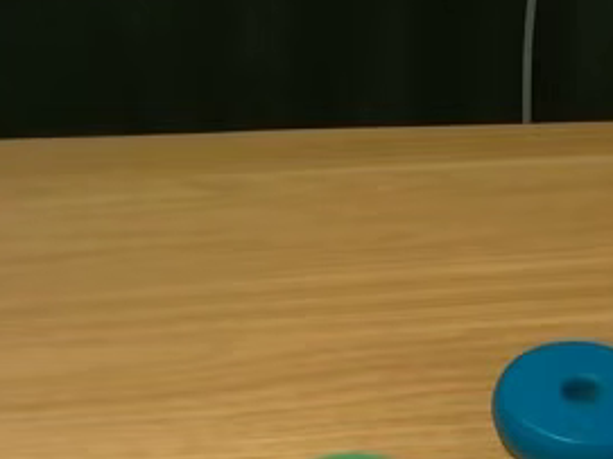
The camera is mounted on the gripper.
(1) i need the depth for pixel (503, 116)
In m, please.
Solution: Depth: 0.688 metres.
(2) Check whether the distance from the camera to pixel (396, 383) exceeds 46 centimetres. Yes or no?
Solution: No
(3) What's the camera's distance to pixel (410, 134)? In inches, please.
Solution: Somewhere near 23.7 inches.
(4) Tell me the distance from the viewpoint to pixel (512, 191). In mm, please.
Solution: The depth is 516 millimetres.
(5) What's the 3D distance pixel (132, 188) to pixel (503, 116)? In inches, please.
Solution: Just about 11.6 inches.
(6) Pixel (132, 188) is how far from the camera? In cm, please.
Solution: It's 55.5 centimetres away.
